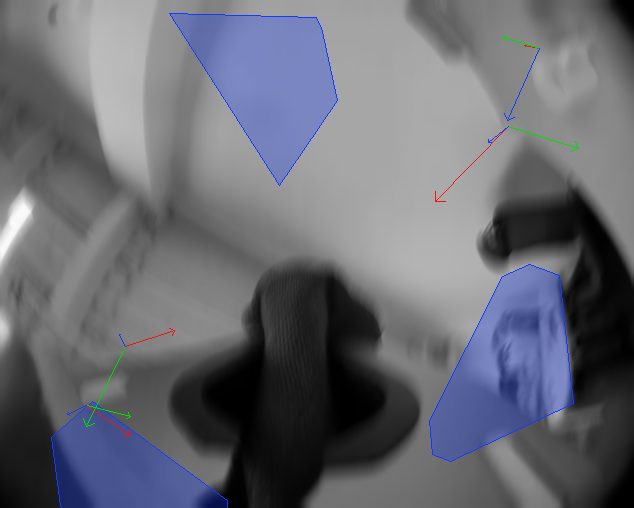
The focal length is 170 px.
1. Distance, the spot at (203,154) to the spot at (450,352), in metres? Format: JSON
{"result_m": 5.47}
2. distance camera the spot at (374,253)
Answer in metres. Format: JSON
{"result_m": 1.37}
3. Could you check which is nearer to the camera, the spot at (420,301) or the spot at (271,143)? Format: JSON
{"result": "spot at (271,143)"}
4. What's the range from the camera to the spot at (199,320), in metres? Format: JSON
{"result_m": 1.32}
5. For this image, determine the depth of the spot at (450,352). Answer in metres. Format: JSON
{"result_m": 3.33}
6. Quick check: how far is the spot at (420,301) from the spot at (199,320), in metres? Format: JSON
{"result_m": 2.37}
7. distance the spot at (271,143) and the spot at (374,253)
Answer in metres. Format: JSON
{"result_m": 1.06}
